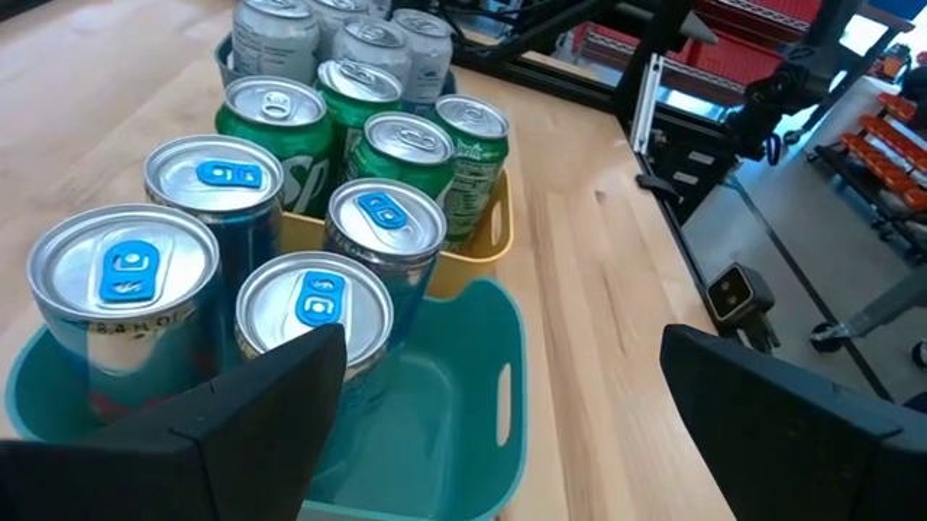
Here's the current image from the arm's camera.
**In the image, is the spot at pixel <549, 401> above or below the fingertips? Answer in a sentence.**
The spot at pixel <549, 401> appears below the fingertips in the image.

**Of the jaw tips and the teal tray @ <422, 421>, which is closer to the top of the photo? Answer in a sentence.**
The jaw tips are nearer the top of the photo than the teal tray @ <422, 421>.

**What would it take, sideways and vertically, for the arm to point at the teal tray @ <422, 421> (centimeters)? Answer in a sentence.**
3.9 cm left and 13.9 cm down should do it.

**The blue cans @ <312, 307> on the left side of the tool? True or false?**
true

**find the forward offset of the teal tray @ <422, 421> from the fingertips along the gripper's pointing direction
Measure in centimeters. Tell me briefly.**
Close to 14.8 cm.

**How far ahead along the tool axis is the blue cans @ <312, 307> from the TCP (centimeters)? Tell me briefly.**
5.4 cm.

